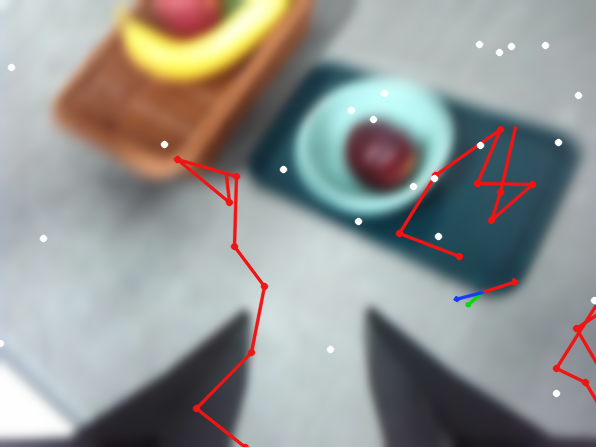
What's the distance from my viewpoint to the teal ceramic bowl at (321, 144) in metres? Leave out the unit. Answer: 0.372
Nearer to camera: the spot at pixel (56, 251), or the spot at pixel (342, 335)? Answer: spot at pixel (342, 335)
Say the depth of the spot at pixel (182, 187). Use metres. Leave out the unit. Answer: 0.431
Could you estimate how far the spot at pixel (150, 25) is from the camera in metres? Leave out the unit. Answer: 0.470
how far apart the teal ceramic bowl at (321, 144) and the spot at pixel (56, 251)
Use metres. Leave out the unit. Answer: 0.293
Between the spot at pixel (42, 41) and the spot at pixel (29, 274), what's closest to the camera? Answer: spot at pixel (29, 274)
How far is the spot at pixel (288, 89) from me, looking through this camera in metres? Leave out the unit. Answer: 0.454
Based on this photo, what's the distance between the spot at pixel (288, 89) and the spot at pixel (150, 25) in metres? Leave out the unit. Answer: 0.173
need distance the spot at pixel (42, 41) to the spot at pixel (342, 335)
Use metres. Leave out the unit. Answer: 0.579
